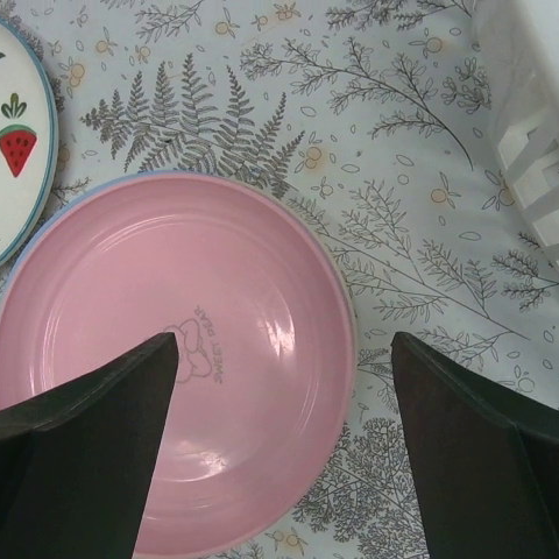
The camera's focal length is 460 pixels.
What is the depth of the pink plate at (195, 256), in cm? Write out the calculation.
Actual size ≈ 19.7 cm
Edges: (53, 219), (312, 480)
Size in pixels = √((312 - 53)² + (480 - 219)²) = 368 px
Distance = focal length × actual size / size in pixels = 460 × 19.7 / 368 = 24.6 cm
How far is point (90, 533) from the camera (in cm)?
8.5
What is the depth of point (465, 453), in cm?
8.9
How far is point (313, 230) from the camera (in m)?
0.279
